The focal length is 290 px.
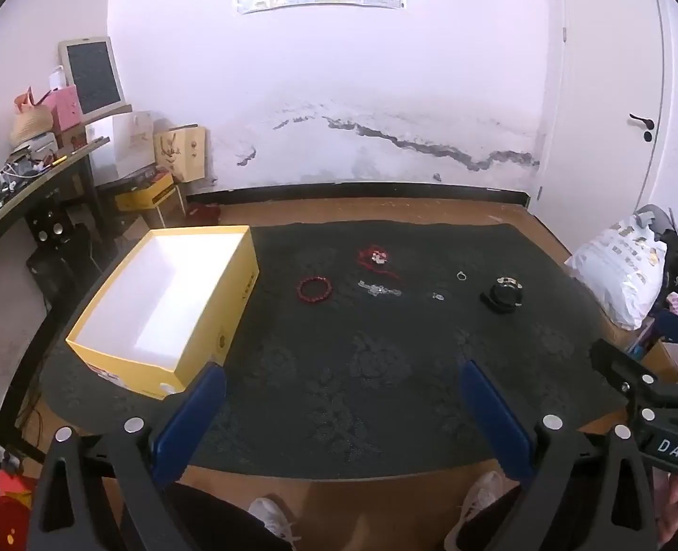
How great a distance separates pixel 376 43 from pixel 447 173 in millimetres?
960

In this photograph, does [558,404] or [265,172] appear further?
[265,172]

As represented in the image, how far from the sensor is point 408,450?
0.30m

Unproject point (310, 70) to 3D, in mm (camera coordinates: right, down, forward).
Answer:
(-167, -1174, 1351)

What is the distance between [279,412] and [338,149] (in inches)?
64.25

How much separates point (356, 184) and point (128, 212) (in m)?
1.41

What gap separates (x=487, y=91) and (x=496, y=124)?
0.779 feet

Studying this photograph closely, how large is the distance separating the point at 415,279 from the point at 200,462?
0.48 m

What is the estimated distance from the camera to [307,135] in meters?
1.60

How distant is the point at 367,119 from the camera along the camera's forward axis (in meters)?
1.55

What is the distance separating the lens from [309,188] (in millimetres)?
1816

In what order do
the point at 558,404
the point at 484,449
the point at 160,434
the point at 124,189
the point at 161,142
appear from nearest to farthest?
1. the point at 160,434
2. the point at 484,449
3. the point at 558,404
4. the point at 124,189
5. the point at 161,142

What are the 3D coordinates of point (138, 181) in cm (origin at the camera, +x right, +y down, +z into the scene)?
(-99.7, -47.2, 112.9)

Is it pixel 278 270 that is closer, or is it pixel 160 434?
pixel 160 434

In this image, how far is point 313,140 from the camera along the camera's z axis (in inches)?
63.96

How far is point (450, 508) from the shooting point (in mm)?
526

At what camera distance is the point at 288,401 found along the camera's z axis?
14.13 inches

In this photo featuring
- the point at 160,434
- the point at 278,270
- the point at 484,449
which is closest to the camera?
the point at 160,434

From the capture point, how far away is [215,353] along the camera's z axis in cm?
37.3

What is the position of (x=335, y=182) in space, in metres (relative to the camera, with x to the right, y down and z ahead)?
(-0.025, -0.600, 1.802)

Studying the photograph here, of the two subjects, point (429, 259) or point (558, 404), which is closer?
point (558, 404)

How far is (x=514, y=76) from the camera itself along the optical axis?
1283 mm

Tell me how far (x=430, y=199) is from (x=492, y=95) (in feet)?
2.82
